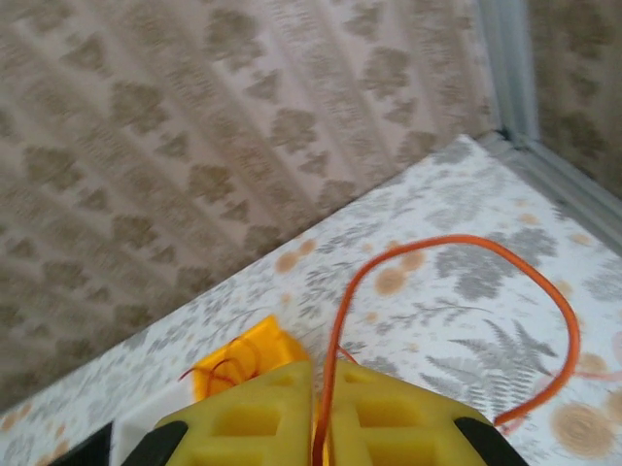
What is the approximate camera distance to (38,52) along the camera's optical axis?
397 mm

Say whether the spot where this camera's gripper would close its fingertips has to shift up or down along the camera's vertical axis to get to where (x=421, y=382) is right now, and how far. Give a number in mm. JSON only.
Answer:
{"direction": "down", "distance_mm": 120}

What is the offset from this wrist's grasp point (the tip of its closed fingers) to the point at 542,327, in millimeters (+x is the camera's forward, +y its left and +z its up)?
(274, -223, -57)

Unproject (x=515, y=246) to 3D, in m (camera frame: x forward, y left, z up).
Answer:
(0.432, -0.231, -0.015)

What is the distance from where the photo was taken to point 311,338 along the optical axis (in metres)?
0.491

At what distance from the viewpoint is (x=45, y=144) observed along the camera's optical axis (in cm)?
45.6

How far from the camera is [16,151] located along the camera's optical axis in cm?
45.5

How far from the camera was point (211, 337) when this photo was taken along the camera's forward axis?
57.9cm

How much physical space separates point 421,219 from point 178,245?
37.1 centimetres

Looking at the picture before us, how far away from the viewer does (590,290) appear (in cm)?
36.7

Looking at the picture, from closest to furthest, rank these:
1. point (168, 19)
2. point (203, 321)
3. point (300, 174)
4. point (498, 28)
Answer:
point (168, 19) < point (498, 28) < point (300, 174) < point (203, 321)

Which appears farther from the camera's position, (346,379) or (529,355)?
(529,355)

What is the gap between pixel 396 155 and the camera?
0.579 m

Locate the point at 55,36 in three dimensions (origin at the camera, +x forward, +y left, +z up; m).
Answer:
(0.391, 0.269, 0.205)

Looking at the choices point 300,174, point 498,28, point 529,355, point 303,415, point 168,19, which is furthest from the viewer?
point 300,174

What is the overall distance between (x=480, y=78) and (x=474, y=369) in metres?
0.391

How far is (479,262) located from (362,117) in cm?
24.6

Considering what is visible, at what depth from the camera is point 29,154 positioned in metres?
0.461

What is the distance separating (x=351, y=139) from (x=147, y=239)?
342 millimetres

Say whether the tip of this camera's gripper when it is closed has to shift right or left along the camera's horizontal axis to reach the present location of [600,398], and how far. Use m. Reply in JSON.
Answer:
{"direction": "right", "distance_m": 0.239}

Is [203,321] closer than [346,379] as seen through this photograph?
No

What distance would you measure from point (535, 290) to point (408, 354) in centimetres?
14.9

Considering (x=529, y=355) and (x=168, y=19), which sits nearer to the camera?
(x=529, y=355)

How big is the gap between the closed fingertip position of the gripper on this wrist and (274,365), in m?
0.411

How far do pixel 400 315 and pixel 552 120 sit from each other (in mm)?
331

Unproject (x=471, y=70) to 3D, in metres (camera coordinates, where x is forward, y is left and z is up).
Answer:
(0.516, -0.217, 0.223)

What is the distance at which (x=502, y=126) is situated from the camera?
57.2 cm
